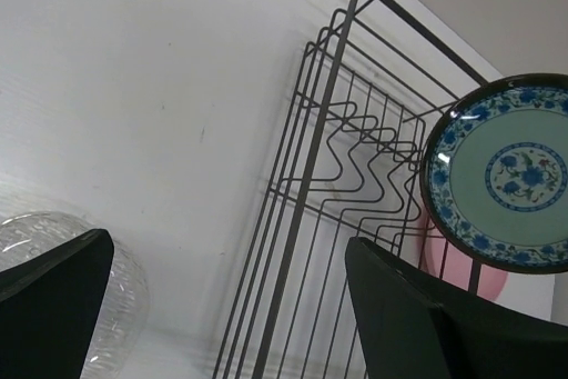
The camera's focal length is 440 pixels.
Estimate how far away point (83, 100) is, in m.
0.36
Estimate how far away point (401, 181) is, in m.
0.57
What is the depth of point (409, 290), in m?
0.09
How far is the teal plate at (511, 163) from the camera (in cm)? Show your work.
Real span: about 14.9 cm
Edges: (510, 78), (510, 270)
Span in the image = 270 - 78 = 192 px
Depth = focal length * real span / span in the image = 440 * 14.9 / 192 = 34.1 cm
